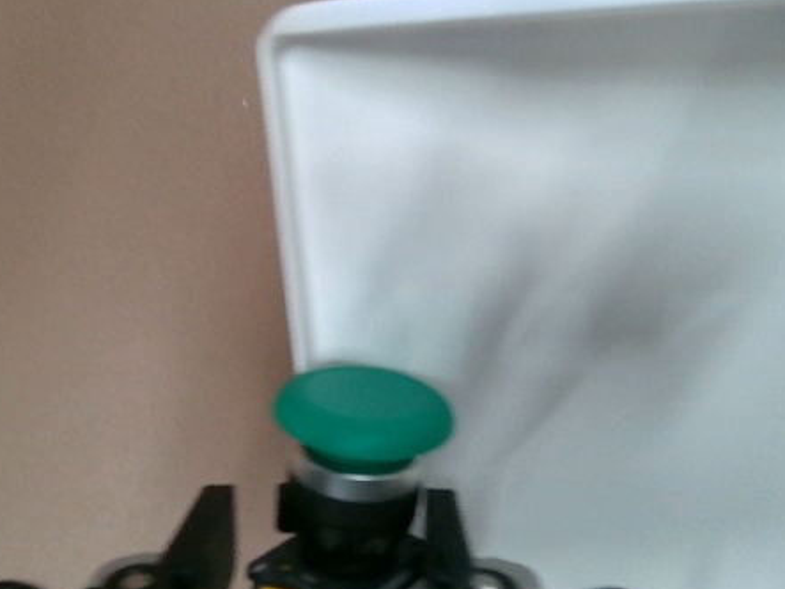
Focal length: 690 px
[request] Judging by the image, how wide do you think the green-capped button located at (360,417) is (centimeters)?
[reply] 3.9 centimeters
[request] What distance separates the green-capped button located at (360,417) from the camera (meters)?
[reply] 0.147 meters
